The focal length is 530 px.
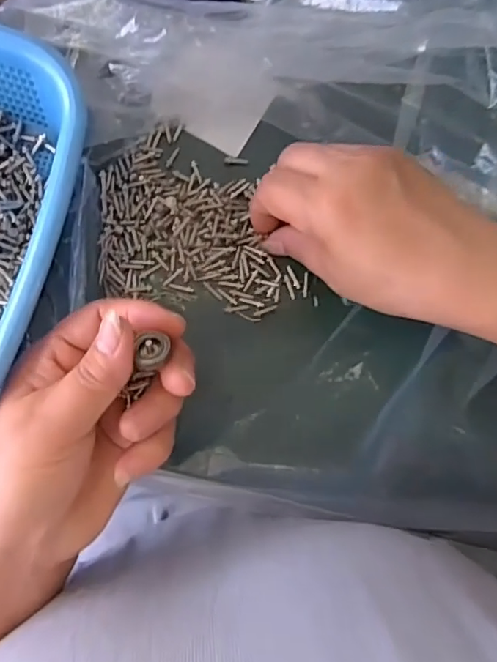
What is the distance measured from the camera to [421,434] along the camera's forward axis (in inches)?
11.97

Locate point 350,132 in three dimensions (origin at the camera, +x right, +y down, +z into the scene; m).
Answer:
(0.061, -0.122, 0.321)

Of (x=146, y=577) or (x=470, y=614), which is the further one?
(x=146, y=577)

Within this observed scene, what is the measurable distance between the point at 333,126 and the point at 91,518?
0.831 feet

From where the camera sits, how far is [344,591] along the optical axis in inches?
8.99

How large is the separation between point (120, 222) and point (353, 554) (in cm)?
21.2

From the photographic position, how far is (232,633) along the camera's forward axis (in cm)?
21.7

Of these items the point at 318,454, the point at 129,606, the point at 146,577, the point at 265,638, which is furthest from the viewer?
the point at 318,454

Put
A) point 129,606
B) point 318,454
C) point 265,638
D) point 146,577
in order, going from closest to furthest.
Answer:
point 265,638 < point 129,606 < point 146,577 < point 318,454

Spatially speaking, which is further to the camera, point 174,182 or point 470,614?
point 174,182

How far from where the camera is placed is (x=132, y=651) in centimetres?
21.6

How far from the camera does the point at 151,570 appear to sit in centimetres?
27.0

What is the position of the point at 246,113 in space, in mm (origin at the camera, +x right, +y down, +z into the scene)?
(-2, -138, 325)

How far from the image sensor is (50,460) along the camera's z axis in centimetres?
22.4

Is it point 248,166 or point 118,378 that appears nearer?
point 118,378

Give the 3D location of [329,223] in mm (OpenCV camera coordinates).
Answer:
(38, -53, 257)

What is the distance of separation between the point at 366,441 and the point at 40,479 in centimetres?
17.2

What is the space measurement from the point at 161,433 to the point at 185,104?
201 millimetres

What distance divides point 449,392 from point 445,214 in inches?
3.93

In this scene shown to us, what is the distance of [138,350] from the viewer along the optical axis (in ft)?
0.774

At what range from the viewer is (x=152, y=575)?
26.5 centimetres

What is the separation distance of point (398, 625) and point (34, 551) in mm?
150

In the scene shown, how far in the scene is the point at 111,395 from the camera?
229 millimetres
